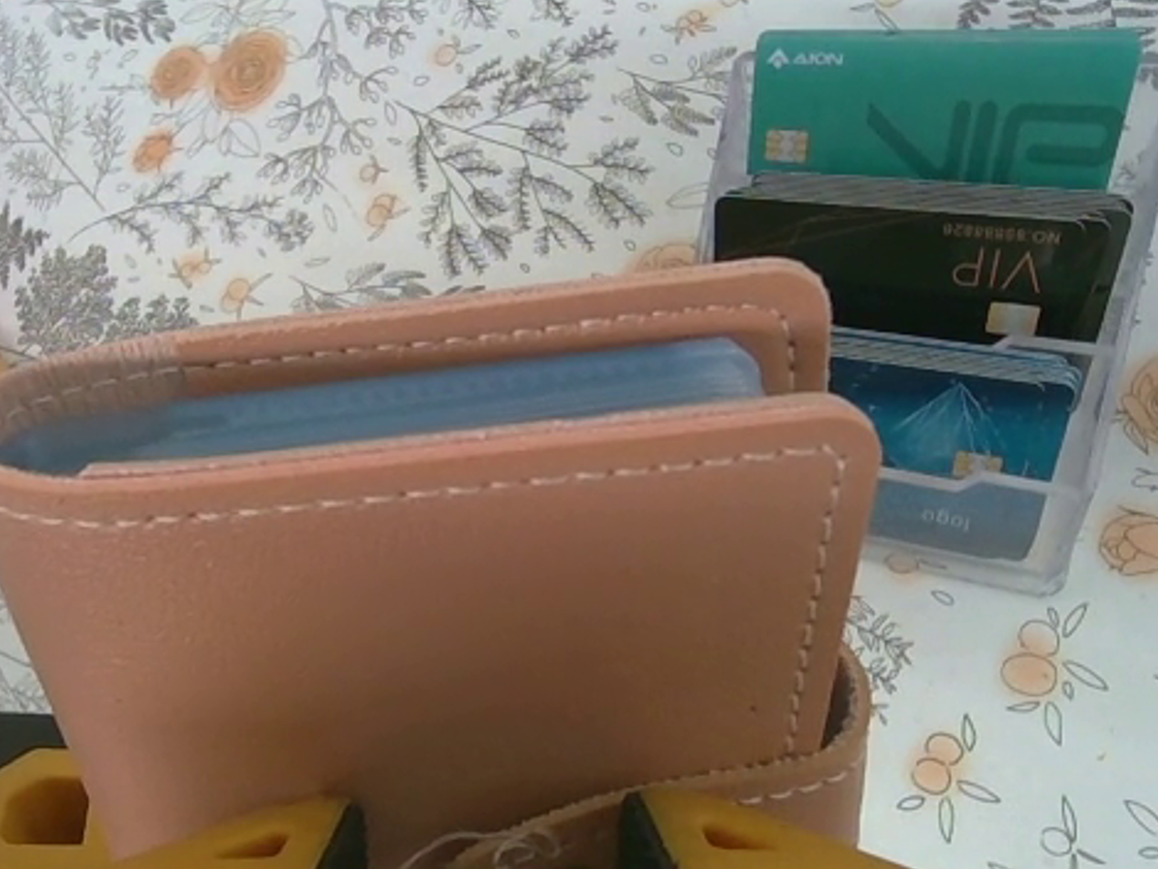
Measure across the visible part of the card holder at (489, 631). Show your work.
True size ≈ 6.8 cm
Edge pixels: (73, 746), (837, 646)
Apparent size = √((837 - 73)² + (746 - 646)²) = 771 px
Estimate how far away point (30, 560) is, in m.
0.074
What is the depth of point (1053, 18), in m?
0.291
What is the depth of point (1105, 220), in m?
0.216
